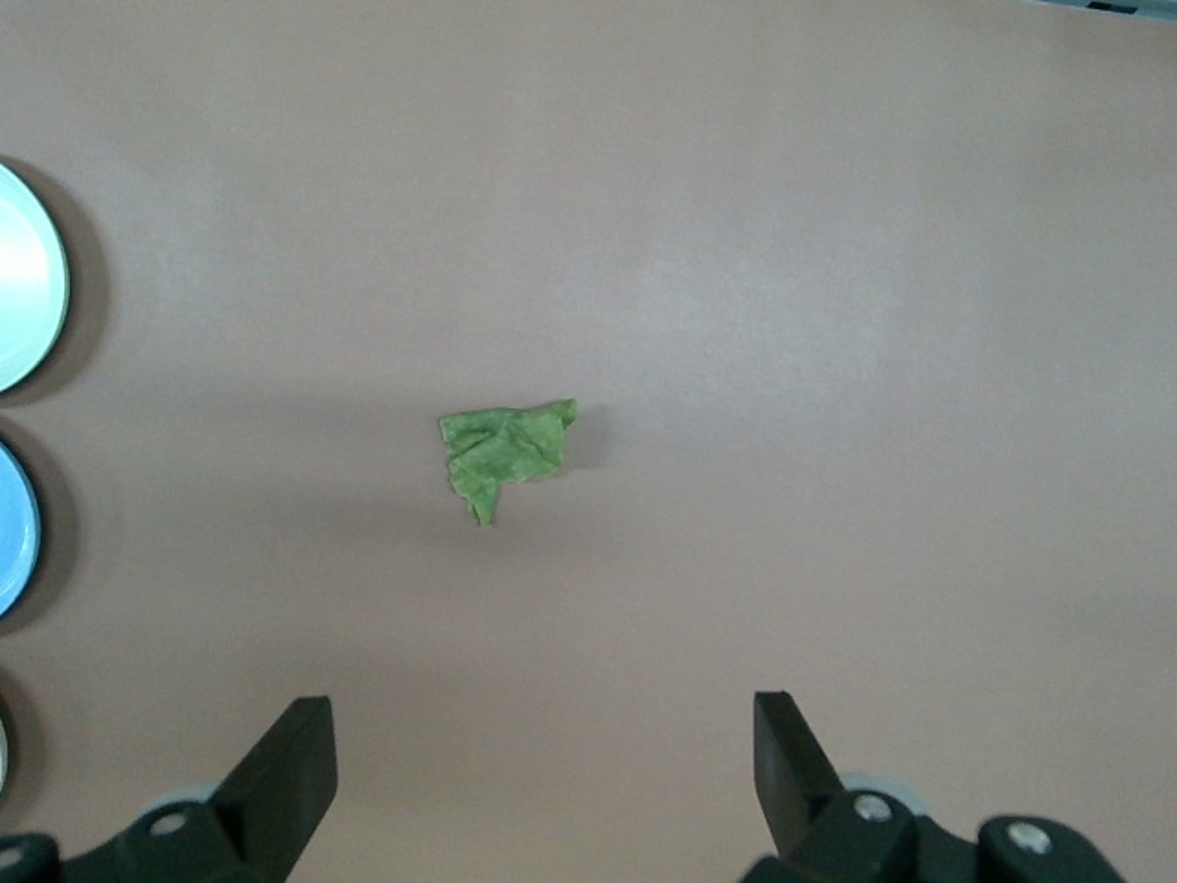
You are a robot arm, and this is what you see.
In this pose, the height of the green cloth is 36 millimetres.
